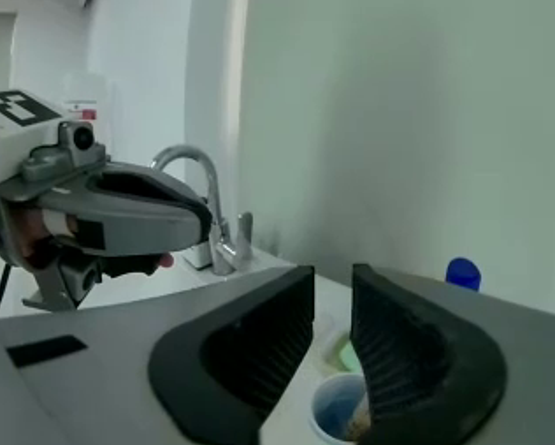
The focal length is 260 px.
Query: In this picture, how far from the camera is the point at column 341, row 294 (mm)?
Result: It's roughly 458 millimeters from the lens.
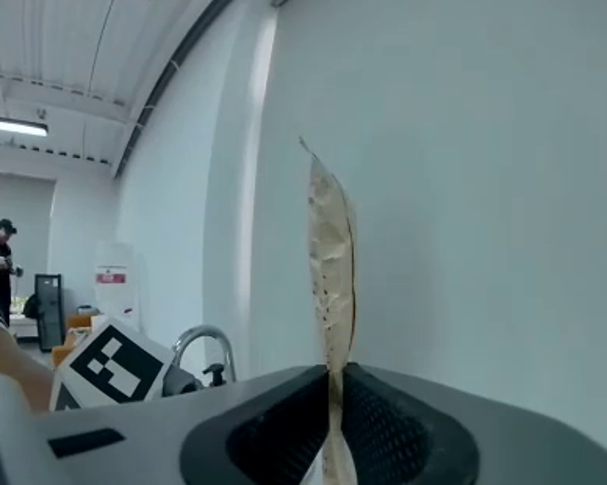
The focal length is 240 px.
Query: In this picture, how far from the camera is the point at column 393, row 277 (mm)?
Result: It's roughly 468 millimeters from the lens.
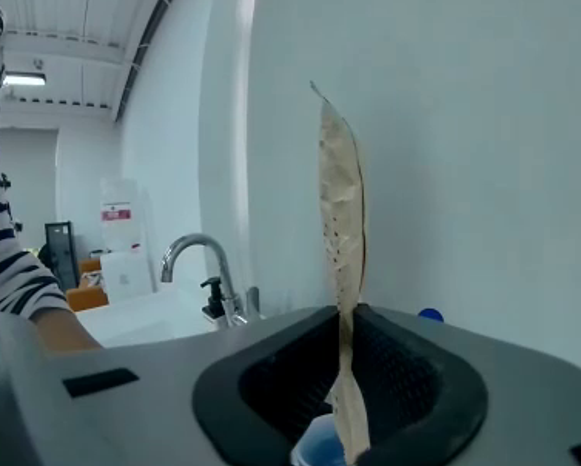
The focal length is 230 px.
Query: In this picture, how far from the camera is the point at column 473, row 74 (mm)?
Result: It's roughly 266 millimeters from the lens.
